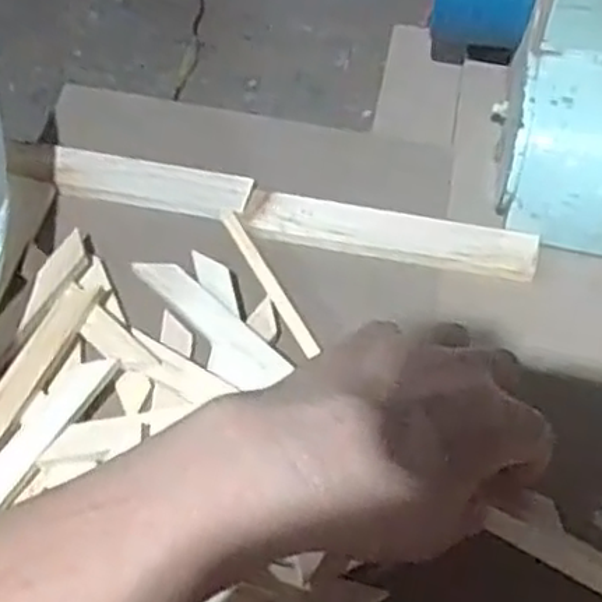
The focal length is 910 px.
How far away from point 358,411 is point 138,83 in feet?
4.986

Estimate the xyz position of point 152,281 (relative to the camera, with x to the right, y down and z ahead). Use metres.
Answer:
(-0.077, -0.010, 0.467)

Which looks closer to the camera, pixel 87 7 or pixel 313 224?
pixel 313 224

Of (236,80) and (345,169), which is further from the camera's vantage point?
(236,80)

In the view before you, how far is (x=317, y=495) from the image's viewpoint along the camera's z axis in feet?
0.981

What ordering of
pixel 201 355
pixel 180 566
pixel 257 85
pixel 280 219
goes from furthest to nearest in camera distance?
1. pixel 257 85
2. pixel 280 219
3. pixel 201 355
4. pixel 180 566

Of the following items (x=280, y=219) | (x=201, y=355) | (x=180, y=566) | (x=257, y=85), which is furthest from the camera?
(x=257, y=85)

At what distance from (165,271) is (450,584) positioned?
0.671ft

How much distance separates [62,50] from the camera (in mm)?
1762

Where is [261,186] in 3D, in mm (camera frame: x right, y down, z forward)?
(-23, -67, 531)

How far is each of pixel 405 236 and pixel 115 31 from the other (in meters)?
1.468

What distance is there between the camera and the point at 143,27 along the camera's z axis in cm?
183.2

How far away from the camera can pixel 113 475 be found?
0.298 metres

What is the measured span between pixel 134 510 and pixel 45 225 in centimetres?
26.6

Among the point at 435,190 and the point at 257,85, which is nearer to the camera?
the point at 435,190

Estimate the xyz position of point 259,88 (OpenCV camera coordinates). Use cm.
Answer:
(-8.0, -40.6, 172.2)

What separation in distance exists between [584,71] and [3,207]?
1.017ft

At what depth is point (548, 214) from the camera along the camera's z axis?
0.495m

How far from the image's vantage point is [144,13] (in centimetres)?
185.1

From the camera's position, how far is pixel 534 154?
1.573ft

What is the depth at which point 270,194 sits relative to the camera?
1.700 ft

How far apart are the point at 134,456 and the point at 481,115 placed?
36.1cm

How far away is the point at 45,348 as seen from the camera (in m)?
0.444
